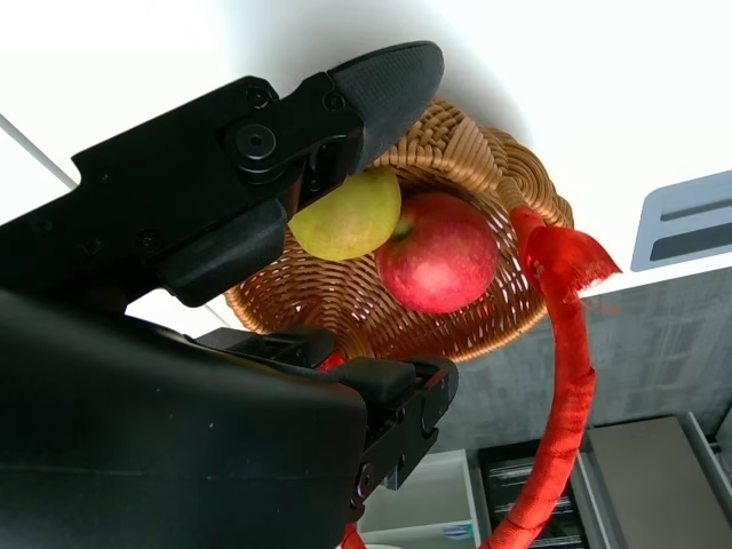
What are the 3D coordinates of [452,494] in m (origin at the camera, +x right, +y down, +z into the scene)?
(0.490, 1.278, 2.644)

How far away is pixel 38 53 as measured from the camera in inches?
8.74

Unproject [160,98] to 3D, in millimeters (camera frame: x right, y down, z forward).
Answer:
(-114, -98, 245)

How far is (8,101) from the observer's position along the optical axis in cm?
24.0

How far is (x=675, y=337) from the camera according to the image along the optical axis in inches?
66.54

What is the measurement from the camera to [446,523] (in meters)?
2.576

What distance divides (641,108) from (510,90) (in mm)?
87

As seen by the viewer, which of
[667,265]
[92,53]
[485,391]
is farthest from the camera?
[485,391]

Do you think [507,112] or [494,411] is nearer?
[507,112]

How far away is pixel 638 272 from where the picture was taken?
1.255 feet

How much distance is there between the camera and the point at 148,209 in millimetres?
75

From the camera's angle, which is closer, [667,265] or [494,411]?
[667,265]

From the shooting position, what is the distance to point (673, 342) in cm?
172.1

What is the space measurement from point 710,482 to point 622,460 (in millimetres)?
369

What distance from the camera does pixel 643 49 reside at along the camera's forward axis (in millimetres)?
244

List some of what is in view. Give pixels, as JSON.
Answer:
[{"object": "red handle", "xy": [559, 389]}, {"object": "basket", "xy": [482, 182]}]

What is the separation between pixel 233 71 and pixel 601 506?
269.3 centimetres

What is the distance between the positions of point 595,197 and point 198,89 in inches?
10.88
